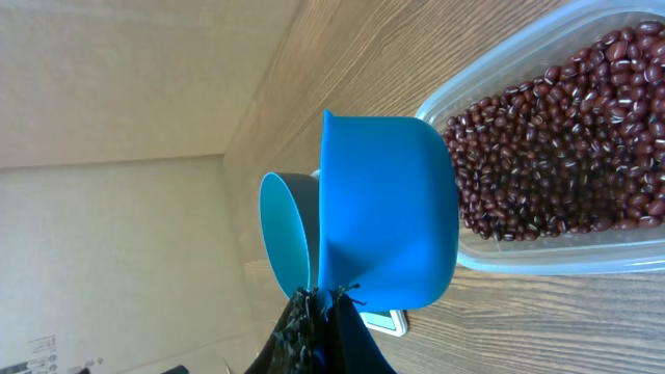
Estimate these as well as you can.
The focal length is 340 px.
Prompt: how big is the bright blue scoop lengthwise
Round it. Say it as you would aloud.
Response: Seven centimetres

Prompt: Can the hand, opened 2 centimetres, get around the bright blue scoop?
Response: Nope

